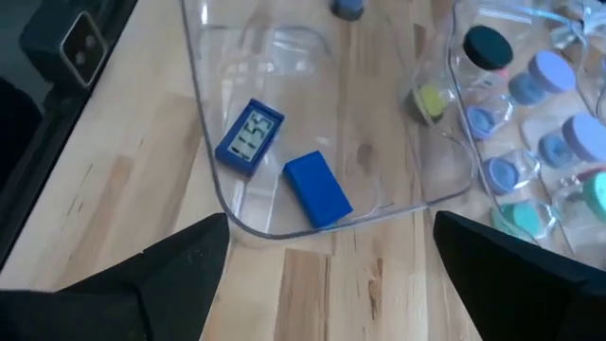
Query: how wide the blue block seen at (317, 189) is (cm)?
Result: about 3.7 cm
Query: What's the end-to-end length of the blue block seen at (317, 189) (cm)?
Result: about 6.2 cm
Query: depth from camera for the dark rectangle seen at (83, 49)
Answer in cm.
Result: about 22.8 cm
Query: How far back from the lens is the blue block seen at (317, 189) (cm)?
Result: about 25.6 cm
